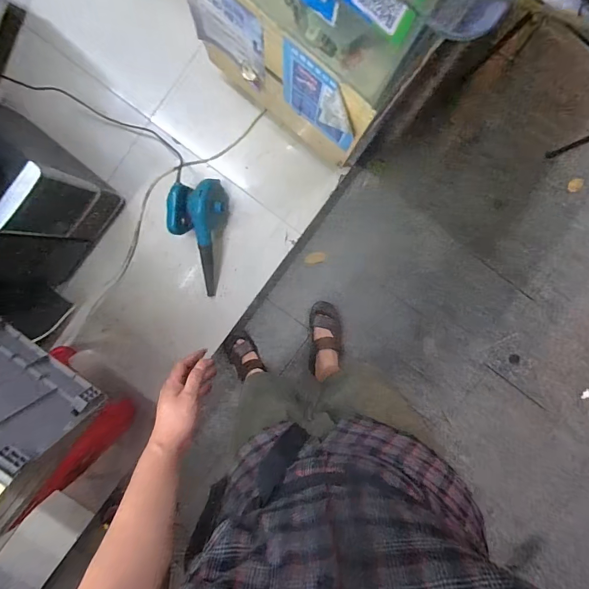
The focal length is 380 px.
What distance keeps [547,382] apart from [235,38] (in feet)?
5.069

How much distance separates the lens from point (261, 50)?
811 mm

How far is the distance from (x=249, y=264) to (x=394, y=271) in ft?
1.831

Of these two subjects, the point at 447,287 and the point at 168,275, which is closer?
the point at 168,275

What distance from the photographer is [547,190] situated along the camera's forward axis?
4.467 ft

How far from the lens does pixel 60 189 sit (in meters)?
0.950

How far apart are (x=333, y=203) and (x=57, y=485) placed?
4.376 feet

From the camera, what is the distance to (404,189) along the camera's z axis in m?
1.394

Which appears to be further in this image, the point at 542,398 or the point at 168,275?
the point at 542,398

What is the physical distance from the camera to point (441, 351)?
146.2 cm

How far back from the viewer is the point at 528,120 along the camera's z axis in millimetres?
1304

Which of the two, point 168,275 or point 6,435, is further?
point 168,275

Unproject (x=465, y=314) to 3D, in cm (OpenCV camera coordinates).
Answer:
(65.7, 7.9, 145.8)

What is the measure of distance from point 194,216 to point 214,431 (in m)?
0.822

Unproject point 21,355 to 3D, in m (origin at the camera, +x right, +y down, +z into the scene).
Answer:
(-0.540, 0.122, 0.752)

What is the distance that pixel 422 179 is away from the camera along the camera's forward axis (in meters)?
1.414

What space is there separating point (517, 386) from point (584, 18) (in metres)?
1.178

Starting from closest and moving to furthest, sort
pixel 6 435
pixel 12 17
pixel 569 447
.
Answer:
pixel 6 435 < pixel 12 17 < pixel 569 447

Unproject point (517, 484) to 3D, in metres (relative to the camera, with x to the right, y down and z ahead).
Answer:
(0.874, 0.745, 1.486)

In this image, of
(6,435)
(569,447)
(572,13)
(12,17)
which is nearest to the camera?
(6,435)

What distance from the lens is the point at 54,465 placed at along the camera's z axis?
1.218 metres

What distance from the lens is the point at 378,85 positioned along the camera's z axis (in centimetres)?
67.5

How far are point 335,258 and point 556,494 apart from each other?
1.235 meters
